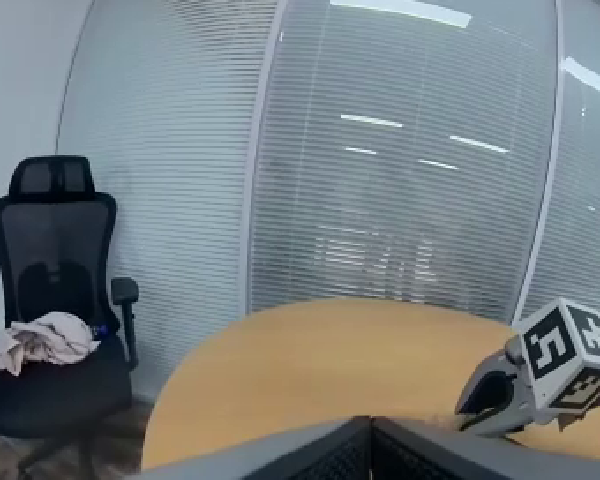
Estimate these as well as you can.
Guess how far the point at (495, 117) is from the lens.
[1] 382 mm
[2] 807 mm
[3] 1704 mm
[2]
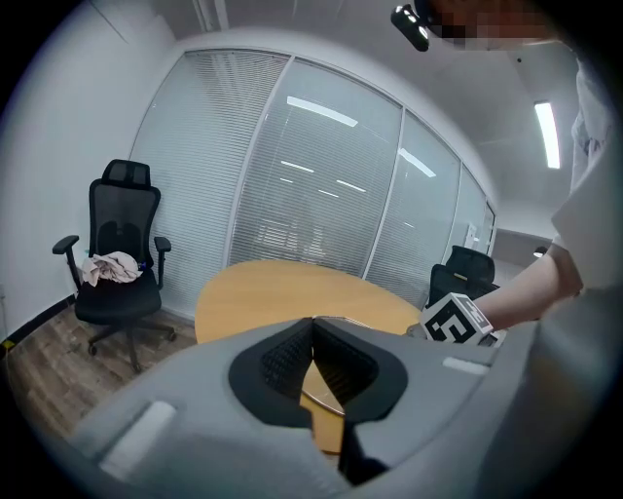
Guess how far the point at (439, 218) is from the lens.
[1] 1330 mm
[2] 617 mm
[1]
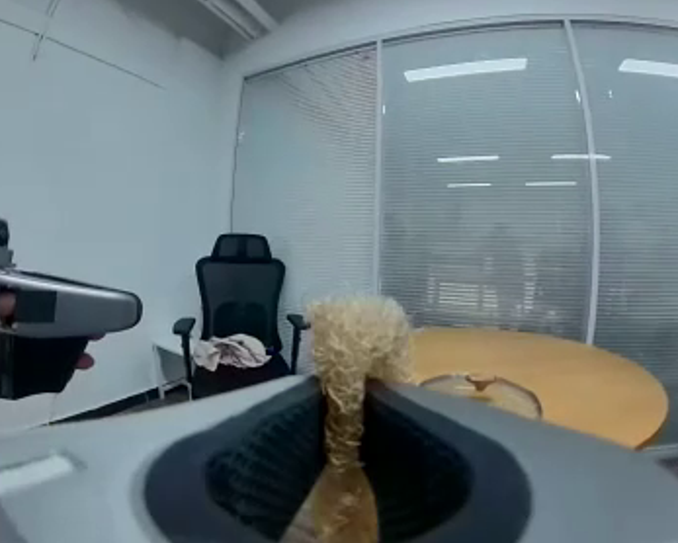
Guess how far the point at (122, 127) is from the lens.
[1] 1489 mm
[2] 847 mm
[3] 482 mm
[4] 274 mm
[1]
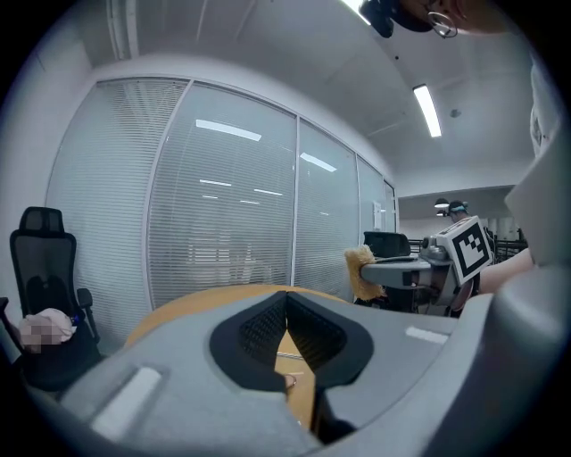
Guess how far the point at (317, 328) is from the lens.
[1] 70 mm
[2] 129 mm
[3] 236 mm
[1]
